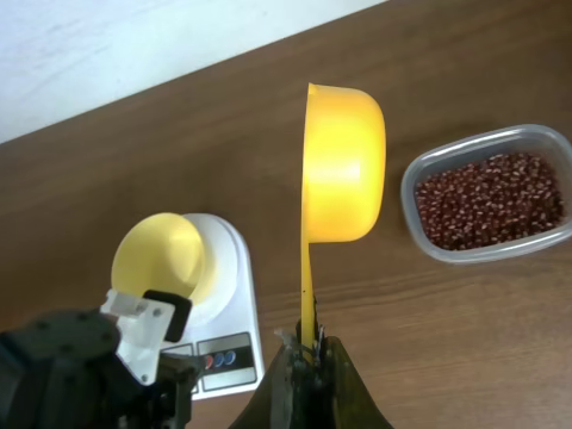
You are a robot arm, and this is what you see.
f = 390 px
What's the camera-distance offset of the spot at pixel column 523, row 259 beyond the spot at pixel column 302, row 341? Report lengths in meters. About 0.296 meters
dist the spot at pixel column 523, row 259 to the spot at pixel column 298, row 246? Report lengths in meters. About 0.251 meters
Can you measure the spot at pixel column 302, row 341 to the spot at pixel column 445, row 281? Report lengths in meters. About 0.362 meters
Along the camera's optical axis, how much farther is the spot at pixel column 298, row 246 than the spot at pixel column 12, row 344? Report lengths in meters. About 0.242 meters
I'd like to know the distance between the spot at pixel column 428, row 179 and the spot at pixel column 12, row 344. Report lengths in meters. About 0.365 meters
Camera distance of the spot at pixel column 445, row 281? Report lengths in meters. About 0.405 meters
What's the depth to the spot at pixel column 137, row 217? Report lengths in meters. About 0.584 meters
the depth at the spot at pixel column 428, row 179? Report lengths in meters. About 0.397 meters
